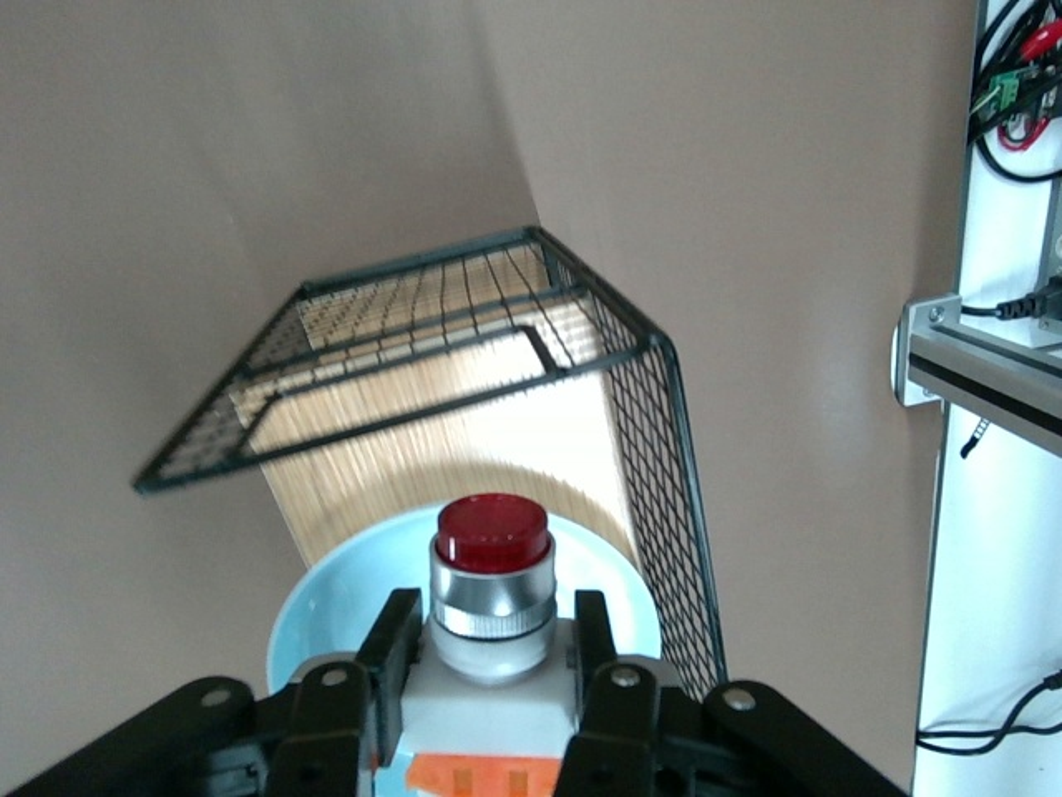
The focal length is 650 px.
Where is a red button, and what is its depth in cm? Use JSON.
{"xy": [492, 532], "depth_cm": 13.2}
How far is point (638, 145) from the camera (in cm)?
39.5
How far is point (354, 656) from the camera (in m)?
0.13
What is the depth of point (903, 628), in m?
0.58
